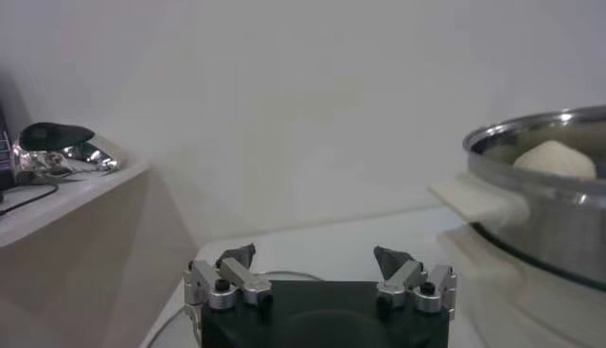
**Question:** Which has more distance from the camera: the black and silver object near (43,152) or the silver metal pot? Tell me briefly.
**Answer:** Looks like the black and silver object.

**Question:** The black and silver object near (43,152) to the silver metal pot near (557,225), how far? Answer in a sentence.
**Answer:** It's about 0.731 m.

